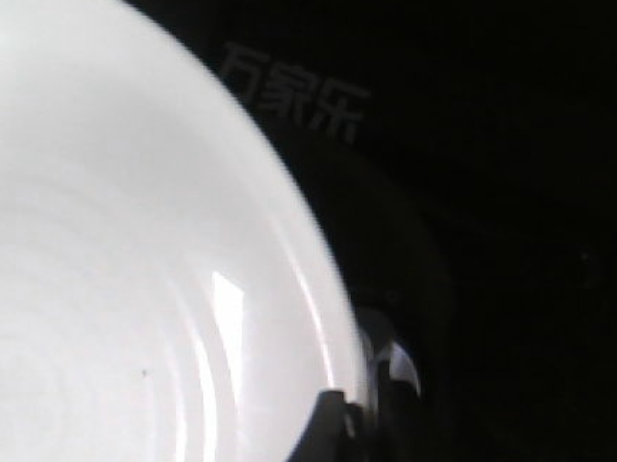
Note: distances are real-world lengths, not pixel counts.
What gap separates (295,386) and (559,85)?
101mm

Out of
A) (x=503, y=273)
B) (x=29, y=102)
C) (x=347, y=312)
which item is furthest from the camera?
(x=503, y=273)

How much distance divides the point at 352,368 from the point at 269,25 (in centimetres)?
11.1

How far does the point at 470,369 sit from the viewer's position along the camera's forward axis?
0.176 meters

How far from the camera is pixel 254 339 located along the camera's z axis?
0.425 ft

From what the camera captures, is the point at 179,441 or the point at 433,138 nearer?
the point at 179,441

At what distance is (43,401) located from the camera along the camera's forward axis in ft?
0.466

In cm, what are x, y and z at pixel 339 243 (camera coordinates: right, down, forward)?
(0.8, 0.3, 18.6)

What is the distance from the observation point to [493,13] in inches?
6.90

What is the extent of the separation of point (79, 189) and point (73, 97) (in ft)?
0.056

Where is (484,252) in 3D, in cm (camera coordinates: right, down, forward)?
(4.4, 0.5, 17.5)

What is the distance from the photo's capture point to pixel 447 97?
0.583 feet

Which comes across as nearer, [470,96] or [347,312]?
[347,312]

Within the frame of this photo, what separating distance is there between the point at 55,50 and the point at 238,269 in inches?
2.09

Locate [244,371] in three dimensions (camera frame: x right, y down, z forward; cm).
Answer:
(-1.2, 2.6, 13.1)

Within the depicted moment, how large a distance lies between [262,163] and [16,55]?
0.054m

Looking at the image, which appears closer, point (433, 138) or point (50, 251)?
point (50, 251)

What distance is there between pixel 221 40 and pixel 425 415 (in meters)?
0.131

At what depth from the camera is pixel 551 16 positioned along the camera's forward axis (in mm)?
172

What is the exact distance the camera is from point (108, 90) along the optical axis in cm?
13.3

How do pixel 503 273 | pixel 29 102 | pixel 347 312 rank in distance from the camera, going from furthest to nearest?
pixel 503 273, pixel 29 102, pixel 347 312

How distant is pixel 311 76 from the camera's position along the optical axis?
188 mm

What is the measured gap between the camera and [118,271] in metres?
0.136
